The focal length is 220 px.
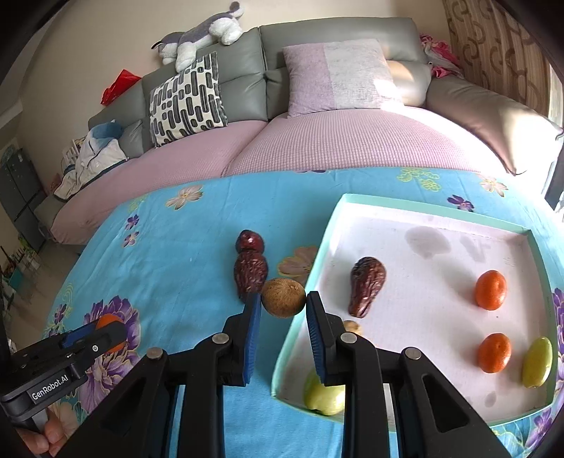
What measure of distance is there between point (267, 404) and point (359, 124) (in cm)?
58.3

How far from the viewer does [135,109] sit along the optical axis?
943 mm

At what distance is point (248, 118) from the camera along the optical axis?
2.761 feet

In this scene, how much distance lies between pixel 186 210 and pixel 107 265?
19.3 cm

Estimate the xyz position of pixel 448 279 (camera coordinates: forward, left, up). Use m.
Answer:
(0.172, -0.173, -0.038)

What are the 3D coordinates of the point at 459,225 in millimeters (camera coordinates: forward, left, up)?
(201, -223, 21)

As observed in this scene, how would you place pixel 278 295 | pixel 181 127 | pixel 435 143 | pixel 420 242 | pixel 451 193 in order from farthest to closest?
1. pixel 181 127
2. pixel 435 143
3. pixel 451 193
4. pixel 420 242
5. pixel 278 295

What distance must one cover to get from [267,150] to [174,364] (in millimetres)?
486

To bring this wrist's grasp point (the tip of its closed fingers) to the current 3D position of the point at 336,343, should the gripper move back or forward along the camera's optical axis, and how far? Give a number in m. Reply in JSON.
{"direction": "back", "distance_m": 0.052}

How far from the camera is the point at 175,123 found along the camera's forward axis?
0.73 metres

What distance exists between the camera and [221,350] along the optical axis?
0.238 ft

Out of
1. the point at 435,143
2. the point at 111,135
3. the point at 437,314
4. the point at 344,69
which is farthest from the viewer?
the point at 111,135

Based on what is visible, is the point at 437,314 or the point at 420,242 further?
the point at 420,242

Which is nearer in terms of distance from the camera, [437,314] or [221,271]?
[437,314]

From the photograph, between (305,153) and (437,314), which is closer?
(437,314)

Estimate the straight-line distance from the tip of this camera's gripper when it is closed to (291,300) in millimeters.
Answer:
16

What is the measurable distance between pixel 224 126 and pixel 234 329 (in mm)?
865

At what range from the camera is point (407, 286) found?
182 mm

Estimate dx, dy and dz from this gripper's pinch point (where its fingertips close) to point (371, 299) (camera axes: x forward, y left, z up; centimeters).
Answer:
(3.6, -7.4, -1.1)

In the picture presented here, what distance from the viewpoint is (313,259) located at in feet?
0.78

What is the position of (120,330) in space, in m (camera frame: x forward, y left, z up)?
(0.132, 0.134, -0.074)

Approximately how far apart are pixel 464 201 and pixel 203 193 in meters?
0.46

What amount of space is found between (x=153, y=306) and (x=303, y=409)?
21.7cm

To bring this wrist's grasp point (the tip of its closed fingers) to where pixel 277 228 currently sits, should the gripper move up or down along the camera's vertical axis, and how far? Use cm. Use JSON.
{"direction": "up", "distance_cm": 5.4}

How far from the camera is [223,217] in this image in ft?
1.06

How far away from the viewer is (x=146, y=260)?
0.30 metres

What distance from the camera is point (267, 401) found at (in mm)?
143
